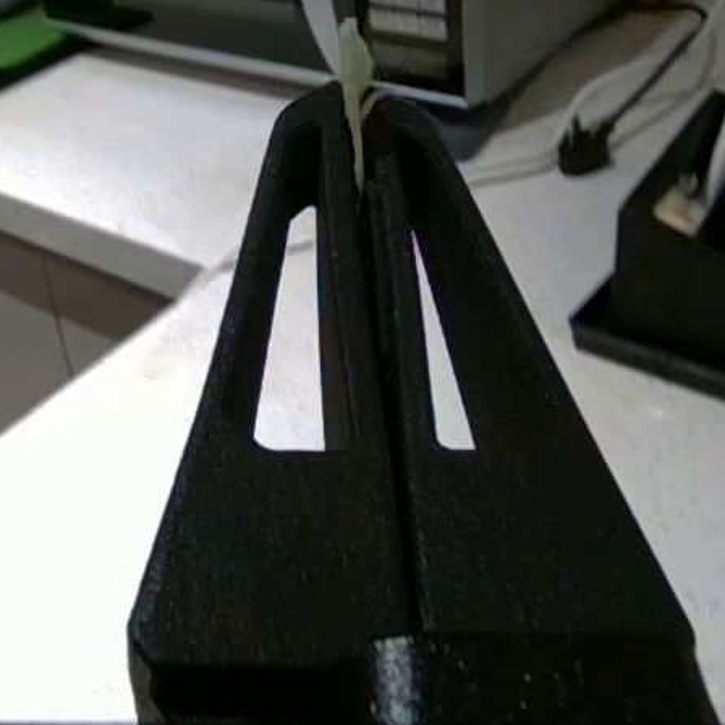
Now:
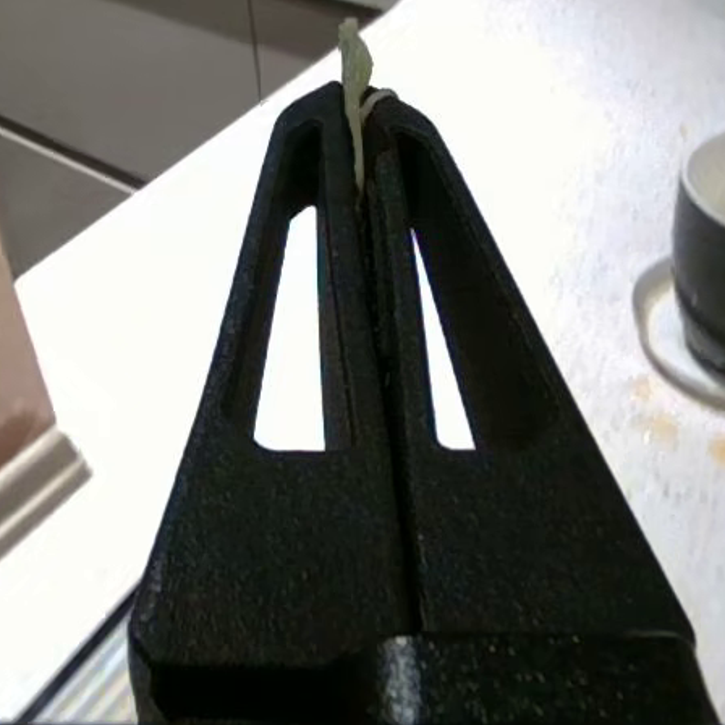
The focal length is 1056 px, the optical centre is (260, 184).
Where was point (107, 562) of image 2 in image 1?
out of view
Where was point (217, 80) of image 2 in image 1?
[27, 353]
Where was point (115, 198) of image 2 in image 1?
out of view
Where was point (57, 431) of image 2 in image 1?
out of view
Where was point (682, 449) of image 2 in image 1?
out of view
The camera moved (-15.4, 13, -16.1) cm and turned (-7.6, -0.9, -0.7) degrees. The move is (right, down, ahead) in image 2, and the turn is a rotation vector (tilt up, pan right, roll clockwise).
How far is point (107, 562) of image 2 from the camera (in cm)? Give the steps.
Same point in image 1: out of view, so can't triangulate
Estimated depth ≈ 44.2 cm
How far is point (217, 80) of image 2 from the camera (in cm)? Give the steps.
Same point in image 1: (27, 353)
Lens distortion: small
With the camera's turn undone = (27, 353) rotated by (7.6, 0.9, 0.7) degrees = (46, 208)
Shift in x = 46 - 217 = -171 px
Pixels from centre = 46 - 260 = -214 px
Depth = (focal length * move right - pixels from centre * move ahead) / shift = (1056 * (-15.4) - (-214) * (-16.1)) / (-171) = (-16262.4 - 3445.4) / (-171) = -19707.8 / (-171) = 115.3 cm
